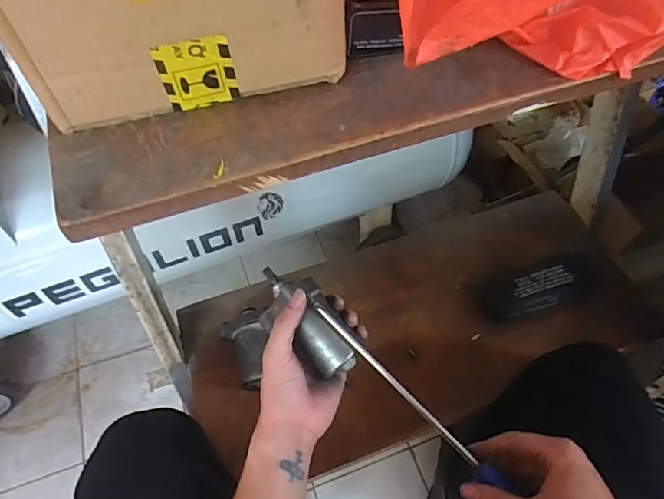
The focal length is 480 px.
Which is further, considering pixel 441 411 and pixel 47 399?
pixel 47 399

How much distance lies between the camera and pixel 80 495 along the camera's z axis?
1.473ft

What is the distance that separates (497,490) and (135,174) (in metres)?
0.369

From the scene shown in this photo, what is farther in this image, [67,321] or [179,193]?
[67,321]

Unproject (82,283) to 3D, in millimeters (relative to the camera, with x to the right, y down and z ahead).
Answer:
(-403, 55, 790)

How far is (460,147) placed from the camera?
0.911 meters

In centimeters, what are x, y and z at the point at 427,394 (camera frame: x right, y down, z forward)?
(12.4, 18.9, 62.9)

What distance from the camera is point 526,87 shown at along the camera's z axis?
0.346 m

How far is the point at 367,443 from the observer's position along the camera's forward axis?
566 millimetres

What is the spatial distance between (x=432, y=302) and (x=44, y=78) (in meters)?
0.514

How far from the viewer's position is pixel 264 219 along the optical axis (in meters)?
0.846

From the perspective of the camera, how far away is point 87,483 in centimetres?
45.0

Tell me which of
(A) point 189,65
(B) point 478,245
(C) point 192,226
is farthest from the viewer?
(C) point 192,226

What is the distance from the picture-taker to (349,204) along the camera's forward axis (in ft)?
3.021

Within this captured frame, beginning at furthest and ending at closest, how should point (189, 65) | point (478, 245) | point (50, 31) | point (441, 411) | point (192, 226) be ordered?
point (192, 226), point (478, 245), point (441, 411), point (189, 65), point (50, 31)

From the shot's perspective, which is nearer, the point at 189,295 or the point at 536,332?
the point at 536,332

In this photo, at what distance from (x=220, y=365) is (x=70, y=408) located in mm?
553

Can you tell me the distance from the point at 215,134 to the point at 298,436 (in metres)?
0.259

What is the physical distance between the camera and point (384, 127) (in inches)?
12.85

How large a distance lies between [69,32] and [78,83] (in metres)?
0.036

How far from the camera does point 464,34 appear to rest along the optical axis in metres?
0.314

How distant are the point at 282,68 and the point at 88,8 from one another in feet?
0.388

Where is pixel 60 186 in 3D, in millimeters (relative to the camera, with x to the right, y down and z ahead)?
(-167, -39, 301)
